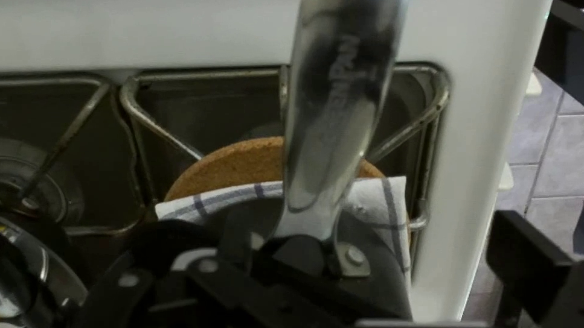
Distance of the rivet at (355, 255) from the lens? No need to be exact.
approx. 22 centimetres
Ranking pixel (245, 199) and pixel (578, 12) by distance from the camera, which comes out farther?
pixel (578, 12)
Is pixel (394, 216) nearer than 34 centimetres to the camera or not? Return a boolean.
true
From the camera, how far is pixel (522, 163)? No need to be exact.
approx. 131 centimetres
Check whether pixel (268, 128) lies at a greater depth than pixel (577, 321). Return a boolean.
true
Please report the distance between the lens and pixel (215, 286). No need to be exact.
approx. 10 centimetres
Please estimate how far the rivet at (355, 255) lies from pixel (577, 321). No need to be exact.
approx. 13 centimetres
